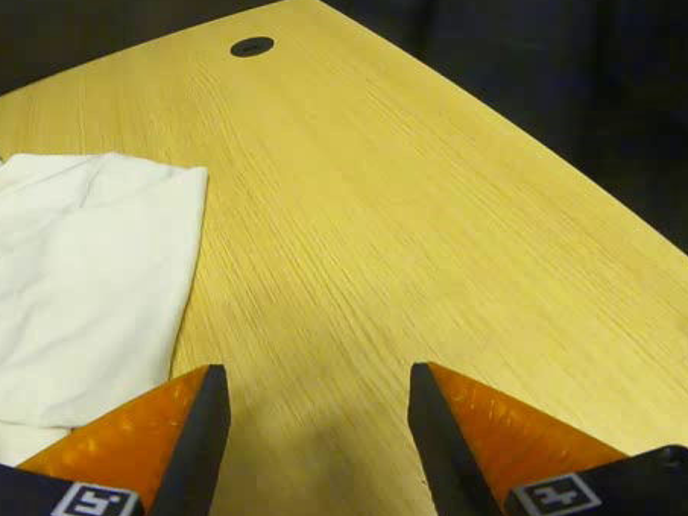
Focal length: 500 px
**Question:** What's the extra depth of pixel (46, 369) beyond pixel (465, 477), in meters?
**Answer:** 0.144

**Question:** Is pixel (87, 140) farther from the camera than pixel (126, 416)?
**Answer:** yes

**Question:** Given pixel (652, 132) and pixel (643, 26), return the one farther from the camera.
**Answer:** pixel (652, 132)

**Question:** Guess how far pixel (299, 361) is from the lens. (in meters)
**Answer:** 0.258

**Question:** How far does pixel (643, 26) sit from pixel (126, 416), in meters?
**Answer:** 0.662

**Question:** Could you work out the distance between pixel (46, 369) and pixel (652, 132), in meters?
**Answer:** 0.706

